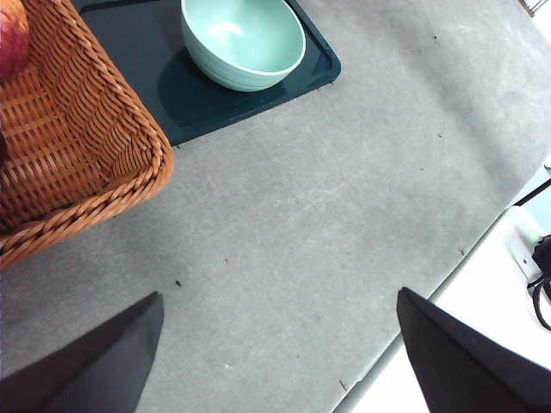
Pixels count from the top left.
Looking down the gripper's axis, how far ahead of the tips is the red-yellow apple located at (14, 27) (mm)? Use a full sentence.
The fingertips would come level with the red-yellow apple located at (14, 27) after a forward move of 174 mm.
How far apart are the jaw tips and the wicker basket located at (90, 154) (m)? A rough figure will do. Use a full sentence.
The wicker basket located at (90, 154) lies roughly 0.24 m from the fingertips.
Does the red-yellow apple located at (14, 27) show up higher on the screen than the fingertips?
Yes.
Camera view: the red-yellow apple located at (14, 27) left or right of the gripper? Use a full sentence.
Horizontally, the red-yellow apple located at (14, 27) is offset from the gripper to the left.
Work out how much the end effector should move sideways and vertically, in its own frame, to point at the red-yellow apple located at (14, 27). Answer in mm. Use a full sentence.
To line the gripper up with the red-yellow apple located at (14, 27) in its own frame, it should move 176 mm to the left and 92 mm up.
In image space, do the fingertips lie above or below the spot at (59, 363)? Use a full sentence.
In the frame, the fingertips are above the spot at (59, 363).
